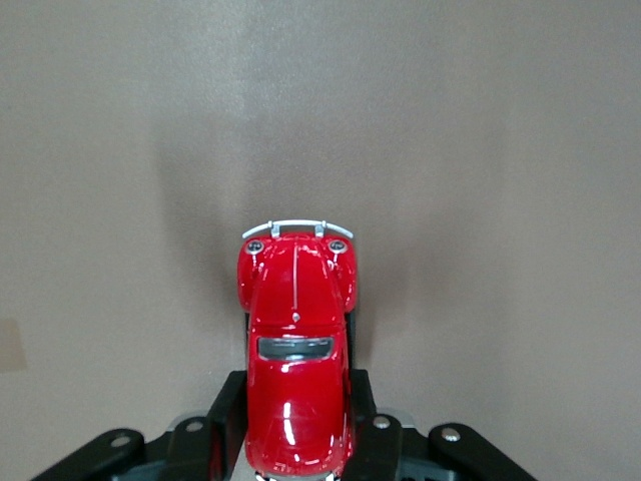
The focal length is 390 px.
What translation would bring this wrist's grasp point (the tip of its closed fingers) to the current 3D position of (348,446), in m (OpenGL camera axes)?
(0.019, -0.010, 0.026)

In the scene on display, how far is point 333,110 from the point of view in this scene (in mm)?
154

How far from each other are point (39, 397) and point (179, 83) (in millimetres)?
147

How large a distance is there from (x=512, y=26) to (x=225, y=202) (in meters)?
0.13

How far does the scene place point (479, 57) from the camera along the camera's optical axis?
0.501 ft

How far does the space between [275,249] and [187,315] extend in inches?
2.25

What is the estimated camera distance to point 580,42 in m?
0.15

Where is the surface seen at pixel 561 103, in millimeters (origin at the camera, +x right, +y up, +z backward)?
(96, 57, -156)

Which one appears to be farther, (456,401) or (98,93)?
(456,401)

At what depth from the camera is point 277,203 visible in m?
0.16

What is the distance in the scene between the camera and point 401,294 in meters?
0.17

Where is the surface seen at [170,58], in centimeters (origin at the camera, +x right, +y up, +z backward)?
(-6.0, 7.3, -15.0)

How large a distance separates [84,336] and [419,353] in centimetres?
14.4

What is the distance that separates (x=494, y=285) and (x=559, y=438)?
0.263 feet

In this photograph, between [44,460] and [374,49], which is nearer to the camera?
[374,49]

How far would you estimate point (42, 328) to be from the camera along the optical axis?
16.4cm

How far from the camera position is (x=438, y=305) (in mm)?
166

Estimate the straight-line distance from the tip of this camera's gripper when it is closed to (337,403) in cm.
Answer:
3.6

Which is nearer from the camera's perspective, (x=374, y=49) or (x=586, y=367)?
(x=374, y=49)

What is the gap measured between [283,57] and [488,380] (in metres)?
0.16

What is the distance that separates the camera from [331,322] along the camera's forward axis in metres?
0.13

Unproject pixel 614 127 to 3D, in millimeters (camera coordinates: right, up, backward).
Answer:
(119, 48, -158)

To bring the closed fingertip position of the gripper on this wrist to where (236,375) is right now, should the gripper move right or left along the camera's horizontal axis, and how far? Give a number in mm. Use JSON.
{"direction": "left", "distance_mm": 25}

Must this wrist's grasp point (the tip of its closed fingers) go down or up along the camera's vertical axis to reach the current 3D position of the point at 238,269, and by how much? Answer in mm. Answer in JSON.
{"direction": "up", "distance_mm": 53}

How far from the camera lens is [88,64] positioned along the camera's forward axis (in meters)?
0.15
